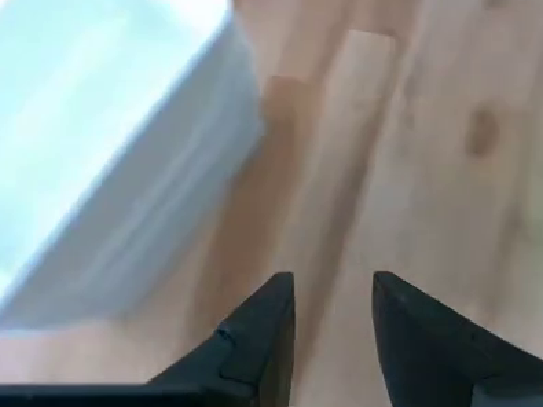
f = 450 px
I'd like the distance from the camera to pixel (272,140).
313 mm
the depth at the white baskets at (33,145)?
304 mm
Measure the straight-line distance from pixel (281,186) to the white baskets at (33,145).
166 mm
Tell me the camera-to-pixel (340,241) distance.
286 mm
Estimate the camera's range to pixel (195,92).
211 mm
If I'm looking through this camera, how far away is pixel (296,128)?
312 mm
